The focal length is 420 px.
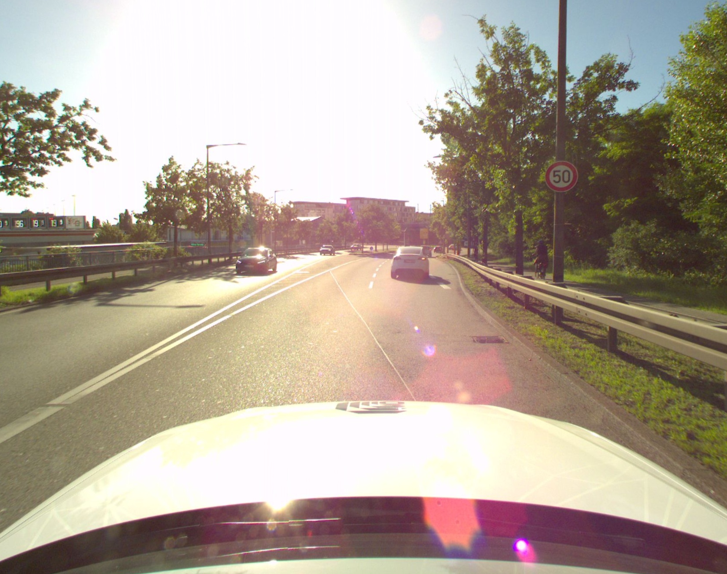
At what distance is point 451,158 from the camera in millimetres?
22476

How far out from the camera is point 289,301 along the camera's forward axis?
12089mm

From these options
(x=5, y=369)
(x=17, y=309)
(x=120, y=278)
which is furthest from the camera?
(x=120, y=278)

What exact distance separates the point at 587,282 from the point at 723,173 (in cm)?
620

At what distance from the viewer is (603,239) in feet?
86.1

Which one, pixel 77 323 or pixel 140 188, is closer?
pixel 77 323

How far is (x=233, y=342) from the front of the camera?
22.7 feet

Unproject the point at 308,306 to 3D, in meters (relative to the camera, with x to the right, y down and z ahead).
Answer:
(-1.47, 0.48, 11.27)

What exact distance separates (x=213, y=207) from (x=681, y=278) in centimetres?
3159

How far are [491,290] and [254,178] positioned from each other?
28.5 metres

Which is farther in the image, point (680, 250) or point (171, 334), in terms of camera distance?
point (680, 250)

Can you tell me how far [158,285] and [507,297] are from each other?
13015 millimetres

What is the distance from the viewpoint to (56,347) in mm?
6658

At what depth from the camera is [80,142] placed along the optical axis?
38.4 ft

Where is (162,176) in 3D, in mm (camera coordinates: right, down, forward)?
(-11024, -5959, 22510)

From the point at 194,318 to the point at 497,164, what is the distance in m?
9.22

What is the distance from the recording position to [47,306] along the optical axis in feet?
36.3

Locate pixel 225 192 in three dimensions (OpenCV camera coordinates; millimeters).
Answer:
(-11707, -7935, 34864)

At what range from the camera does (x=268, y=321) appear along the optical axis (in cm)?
879

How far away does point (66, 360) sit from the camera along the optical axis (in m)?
5.89

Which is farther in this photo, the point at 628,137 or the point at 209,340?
the point at 628,137

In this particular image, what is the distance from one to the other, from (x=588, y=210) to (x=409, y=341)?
78.1 feet

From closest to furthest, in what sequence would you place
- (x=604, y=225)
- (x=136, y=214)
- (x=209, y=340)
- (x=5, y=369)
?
(x=5, y=369) < (x=209, y=340) < (x=136, y=214) < (x=604, y=225)
